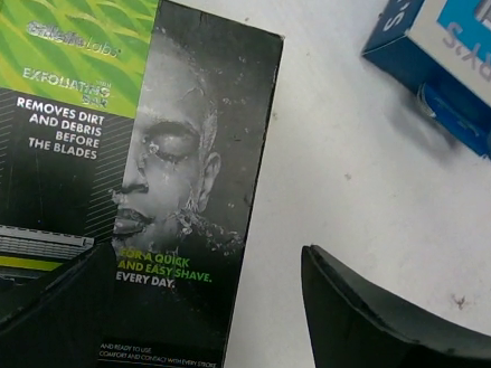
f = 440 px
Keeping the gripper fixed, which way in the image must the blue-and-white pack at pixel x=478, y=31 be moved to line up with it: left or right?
left
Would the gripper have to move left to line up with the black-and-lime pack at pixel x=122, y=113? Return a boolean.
true
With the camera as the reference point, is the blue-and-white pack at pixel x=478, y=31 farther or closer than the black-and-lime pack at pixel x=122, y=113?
farther
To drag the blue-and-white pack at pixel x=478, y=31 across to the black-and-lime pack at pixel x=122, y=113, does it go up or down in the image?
down
